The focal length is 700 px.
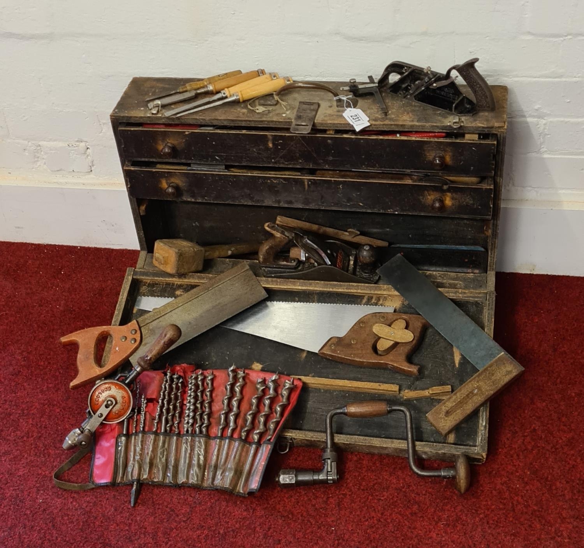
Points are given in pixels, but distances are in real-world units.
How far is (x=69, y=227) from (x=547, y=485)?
2.04 m

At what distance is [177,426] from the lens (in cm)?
216

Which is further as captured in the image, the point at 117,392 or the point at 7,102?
the point at 7,102

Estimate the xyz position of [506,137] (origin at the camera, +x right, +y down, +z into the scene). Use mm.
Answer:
(693, -440, 2275)

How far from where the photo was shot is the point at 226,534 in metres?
2.02

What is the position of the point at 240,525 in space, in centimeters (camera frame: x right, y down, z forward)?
(-15, 73, 204)

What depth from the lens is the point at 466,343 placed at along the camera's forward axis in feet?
7.20

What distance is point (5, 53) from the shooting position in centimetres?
246

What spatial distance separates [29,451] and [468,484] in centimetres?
137

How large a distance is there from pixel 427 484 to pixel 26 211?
74.9 inches

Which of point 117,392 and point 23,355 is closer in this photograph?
point 117,392

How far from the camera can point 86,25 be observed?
91.8 inches

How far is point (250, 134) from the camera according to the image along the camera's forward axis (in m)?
2.15

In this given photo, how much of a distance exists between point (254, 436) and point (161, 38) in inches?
52.0

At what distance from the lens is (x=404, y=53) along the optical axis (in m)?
2.23

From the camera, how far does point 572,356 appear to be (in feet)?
7.85

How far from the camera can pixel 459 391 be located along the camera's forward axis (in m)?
2.11

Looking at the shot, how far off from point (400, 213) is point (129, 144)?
89 cm

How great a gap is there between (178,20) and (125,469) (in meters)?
1.42

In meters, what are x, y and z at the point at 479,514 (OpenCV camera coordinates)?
(0.54, 0.69, 2.02)

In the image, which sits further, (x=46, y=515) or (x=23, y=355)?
(x=23, y=355)
